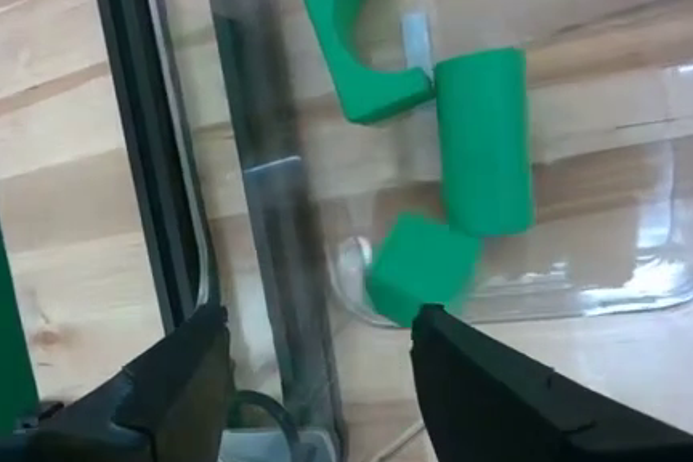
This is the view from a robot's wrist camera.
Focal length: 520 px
Query: In this picture, the green block located at <424, 260> is left of the gripper or right?
A. left
B. right
Result: B
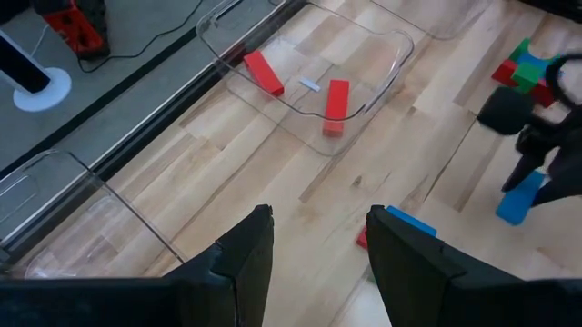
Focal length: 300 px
Query: In this picture, the red block located at <259, 68> is left of the gripper or right?
A. right
B. left
Result: B
